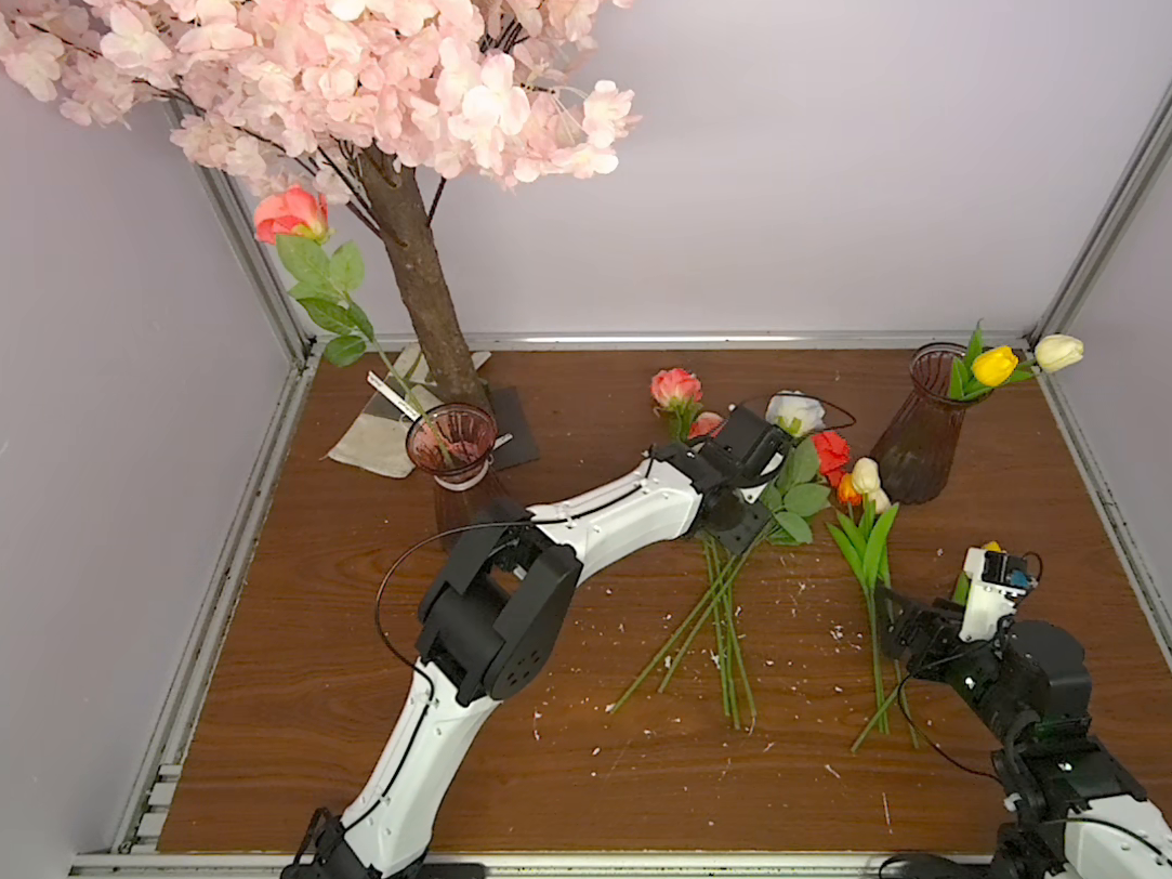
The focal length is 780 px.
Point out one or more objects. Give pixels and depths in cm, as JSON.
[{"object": "white tulip", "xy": [1056, 352], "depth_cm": 82.1}, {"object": "pink orange rose", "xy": [324, 276], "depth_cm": 78.7}, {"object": "orange tulip", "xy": [847, 488], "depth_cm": 101.6}, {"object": "pink cherry blossom tree", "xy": [385, 42], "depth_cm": 52.5}, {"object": "beige paper sheet", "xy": [371, 437], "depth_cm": 112.0}]
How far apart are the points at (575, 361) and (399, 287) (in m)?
0.379
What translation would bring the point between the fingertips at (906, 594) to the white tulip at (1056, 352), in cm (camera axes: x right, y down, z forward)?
14.4, -26.2, -3.7
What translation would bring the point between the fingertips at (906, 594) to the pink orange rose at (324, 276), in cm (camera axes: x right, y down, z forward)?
-60.9, -33.6, -7.1
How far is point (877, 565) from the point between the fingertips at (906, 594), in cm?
9.7
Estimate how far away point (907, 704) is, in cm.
86.9
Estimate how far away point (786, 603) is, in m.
0.955
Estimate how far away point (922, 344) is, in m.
0.928
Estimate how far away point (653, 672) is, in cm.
89.3
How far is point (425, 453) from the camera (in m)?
0.870
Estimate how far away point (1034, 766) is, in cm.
63.2
